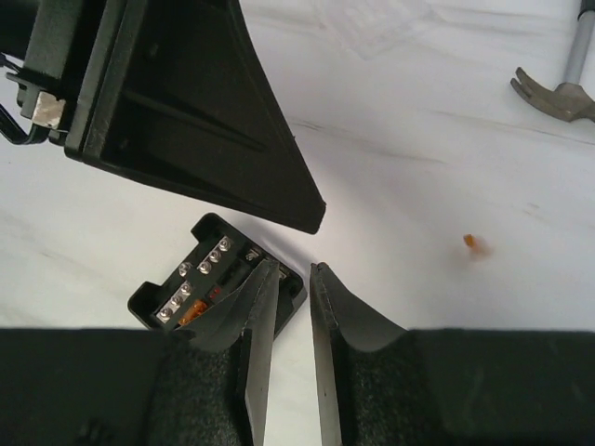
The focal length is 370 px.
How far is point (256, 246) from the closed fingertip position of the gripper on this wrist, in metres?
0.10

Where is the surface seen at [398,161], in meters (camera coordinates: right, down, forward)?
(0.079, -0.051, 0.293)

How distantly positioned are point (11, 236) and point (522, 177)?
16.57 inches

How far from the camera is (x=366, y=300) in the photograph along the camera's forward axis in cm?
25.3

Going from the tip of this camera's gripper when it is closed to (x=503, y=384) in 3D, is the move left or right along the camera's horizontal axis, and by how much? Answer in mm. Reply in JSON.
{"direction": "right", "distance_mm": 23}

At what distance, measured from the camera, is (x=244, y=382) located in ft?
0.22

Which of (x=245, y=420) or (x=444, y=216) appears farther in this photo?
(x=444, y=216)

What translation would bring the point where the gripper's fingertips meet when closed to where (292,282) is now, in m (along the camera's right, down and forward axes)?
(0.001, 0.020, 0.090)

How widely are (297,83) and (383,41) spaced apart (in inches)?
3.65

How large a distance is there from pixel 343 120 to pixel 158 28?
224 mm

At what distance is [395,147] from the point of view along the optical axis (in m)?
0.30

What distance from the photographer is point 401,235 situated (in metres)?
0.27

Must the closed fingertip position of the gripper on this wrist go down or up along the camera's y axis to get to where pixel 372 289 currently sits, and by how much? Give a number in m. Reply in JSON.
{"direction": "down", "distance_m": 0.027}

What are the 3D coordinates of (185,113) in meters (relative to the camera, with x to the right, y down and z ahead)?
(-0.036, -0.035, 0.115)

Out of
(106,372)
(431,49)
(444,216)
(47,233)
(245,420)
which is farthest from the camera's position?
(431,49)

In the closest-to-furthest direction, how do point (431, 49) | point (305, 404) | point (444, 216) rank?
point (305, 404)
point (444, 216)
point (431, 49)

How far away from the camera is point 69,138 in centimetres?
10.2

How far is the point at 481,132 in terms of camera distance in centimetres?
29.4

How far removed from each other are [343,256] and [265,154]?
0.15m

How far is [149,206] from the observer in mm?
304

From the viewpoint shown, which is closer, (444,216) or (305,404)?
(305,404)

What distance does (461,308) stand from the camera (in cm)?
24.4

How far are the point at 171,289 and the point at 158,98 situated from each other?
0.551 ft

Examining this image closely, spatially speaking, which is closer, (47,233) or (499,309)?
(499,309)

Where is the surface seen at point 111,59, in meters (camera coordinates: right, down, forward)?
(-0.052, -0.046, 0.100)

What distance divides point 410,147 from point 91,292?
0.907 ft

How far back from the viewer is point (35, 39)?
0.10 metres
